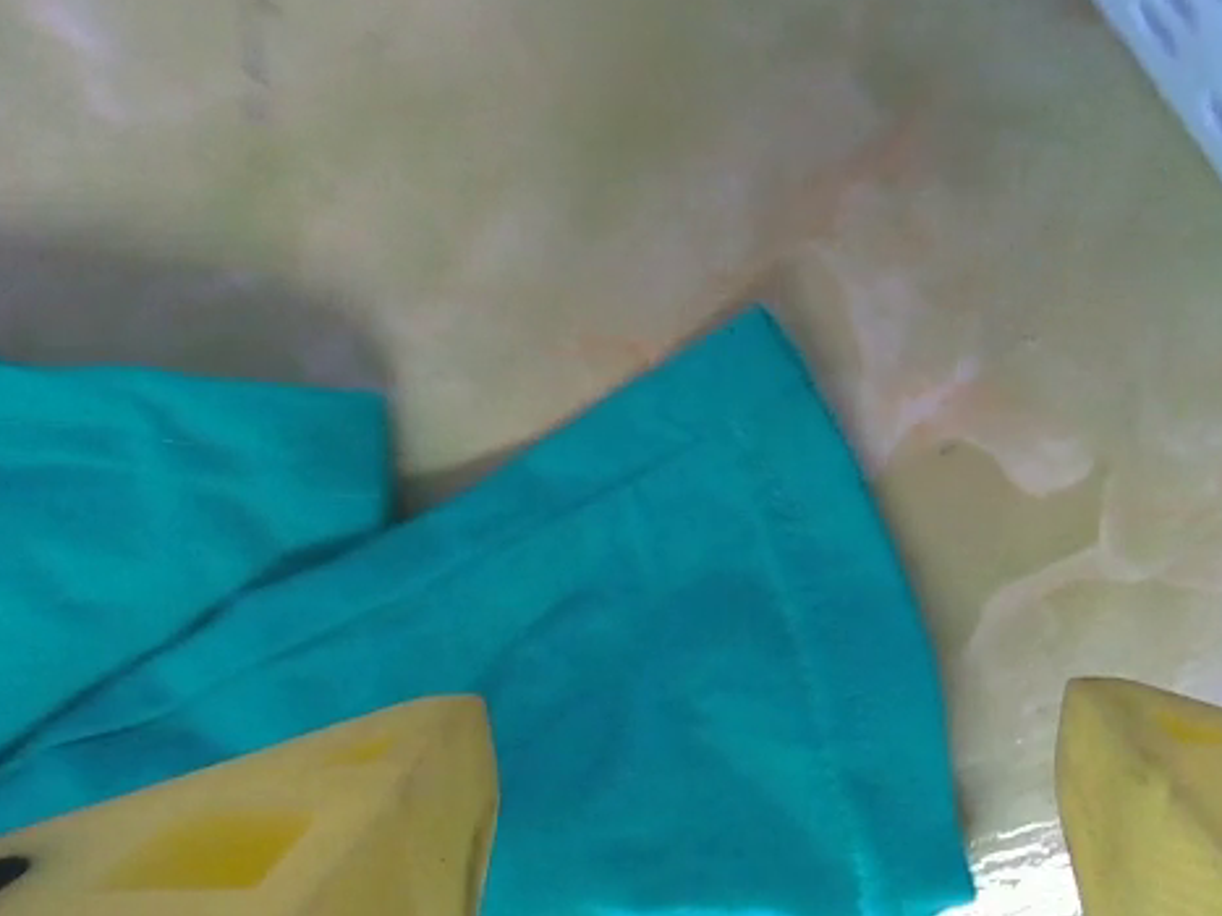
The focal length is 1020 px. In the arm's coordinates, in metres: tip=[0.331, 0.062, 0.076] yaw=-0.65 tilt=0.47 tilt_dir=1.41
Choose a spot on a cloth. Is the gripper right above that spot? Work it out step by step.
Cloth: pixel (676, 608)
Where the gripper would land: (869, 567)
Error right in the picture: about -0.030 m
Error up in the picture: about -0.007 m
Picture right, in the arm's axes = (cos(yaw), sin(yaw)) = (cos(-0.65), sin(-0.65)) = (0.796, -0.605)
Picture up, in the arm's axes = (-sin(yaw), cos(yaw)) = (0.605, 0.796)
Move = error right * picture right + error up * picture up = -0.030 * (0.796, -0.605) + (-0.007) * (0.605, 0.796) = (-0.028, 0.013) m
Target = tip + move = (0.331, 0.062) + (-0.028, 0.013) = (0.303, 0.075) m
Distance to move = sqrt((-0.028)^2 + 0.013^2) = 0.031 m
Lined up (within 0.02 m)? 0.031 >= 0.02, so no
